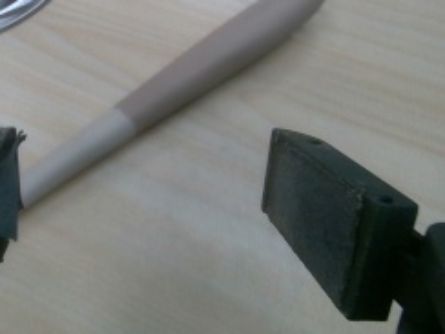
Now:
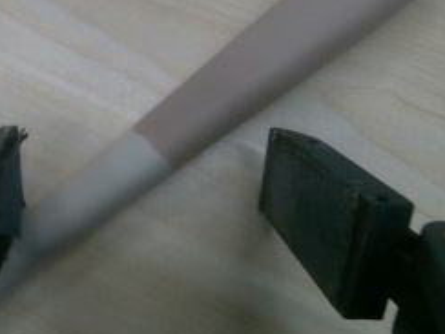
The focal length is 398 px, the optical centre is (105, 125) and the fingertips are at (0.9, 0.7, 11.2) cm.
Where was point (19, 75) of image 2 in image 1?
[46, 84]
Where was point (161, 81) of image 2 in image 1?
[130, 85]
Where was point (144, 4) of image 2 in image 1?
[124, 43]
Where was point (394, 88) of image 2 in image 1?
[287, 91]
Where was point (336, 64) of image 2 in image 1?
[247, 76]
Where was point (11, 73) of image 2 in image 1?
[41, 83]
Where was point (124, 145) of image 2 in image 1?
[107, 119]
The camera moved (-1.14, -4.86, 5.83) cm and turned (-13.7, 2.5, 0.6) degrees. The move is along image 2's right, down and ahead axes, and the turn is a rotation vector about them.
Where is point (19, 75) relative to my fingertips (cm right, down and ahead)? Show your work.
In image 1: (46, 84)
Lens distortion: small
Without the rotation = (46, 84) rotated by (13.7, -2.5, -0.6) degrees = (23, -17)
Parallax in y = -17 − 75 = -92 px
Pixels from centre = -17 − 125 = -142 px
Depth = (focal length × move down − pixels from centre × move ahead) / parallax = (398 × (-4.86) − (-142) × 5.83) / (-92) = (-1934.28 − (-827.86)) / (-92) = -1106.42 / (-92) = 12.0 cm
Right of the camera = (x − centre x) × depth / focal length = (19 − 105) × 12.0 / 398 = -2.6 cm
Down from the camera = (y − centre y) × depth / focal length = (75 − 125) × 12.0 / 398 = -1.5 cm
From the fingertips = (right, down, depth) − fingertips = (-2.6, -1.5, 12.0) − (0.9, 0.7, 11.2) = (-3.5, -2.2, 0.8) cm
If I closed now, would that point be between the fingertips? maybe
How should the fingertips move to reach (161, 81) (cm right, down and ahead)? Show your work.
In image 1: (130, 85)
Lens distortion: small
Without the rotation = (130, 85) rotated by (13.7, -2.5, -0.6) degrees = (112, -15)
Parallax in y = -15 − 81 = -96 px
Pixels from centre = -15 − 125 = -140 px
Depth = (focal length × move down − pixels from centre × move ahead) / parallax = (398 × (-4.86) − (-140) × 5.83) / (-96) = (-1934.28 − (-816.2)) / (-96) = -1118.08 / (-96) = 11.6 cm
Right of the camera = (x − centre x) × depth / focal length = (161 − 105) × 11.6 / 398 = 1.6 cm
Down from the camera = (y − centre y) × depth / focal length = (81 − 125) × 11.6 / 398 = -1.3 cm
From the fingertips = (right, down, depth) − fingertips = (1.6, -1.3, 11.6) − (0.9, 0.7, 11.2) = (0.7, -2.0, 0.4) cm
If I closed now, would that point be between the fingertips? maybe
